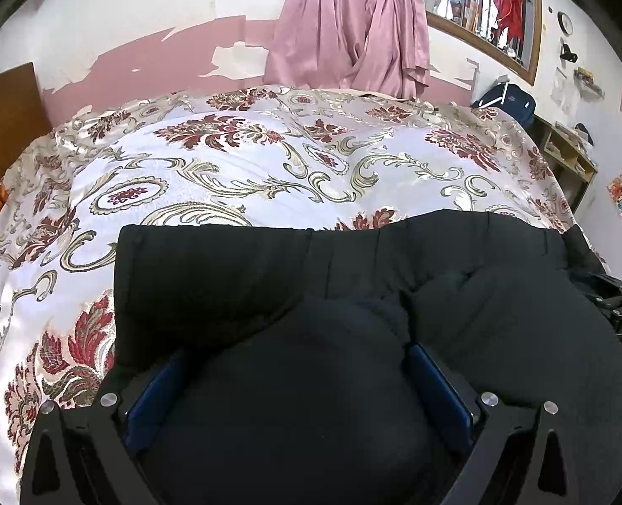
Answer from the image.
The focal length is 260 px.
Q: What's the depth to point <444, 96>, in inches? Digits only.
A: 38.4
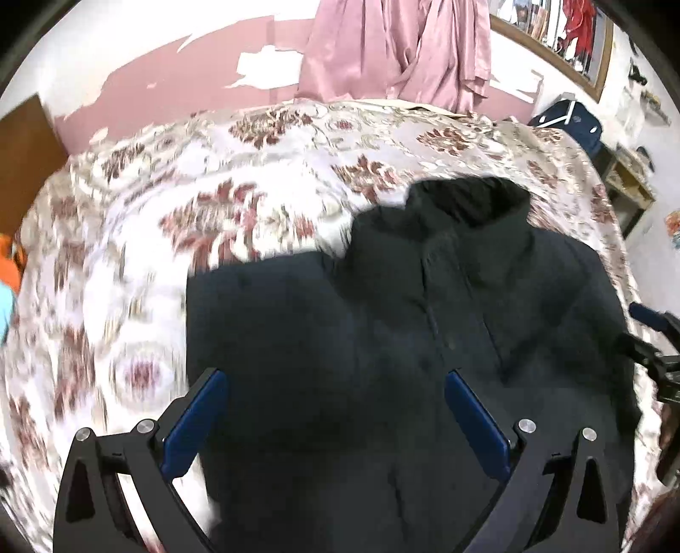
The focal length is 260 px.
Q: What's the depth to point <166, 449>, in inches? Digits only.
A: 2.3
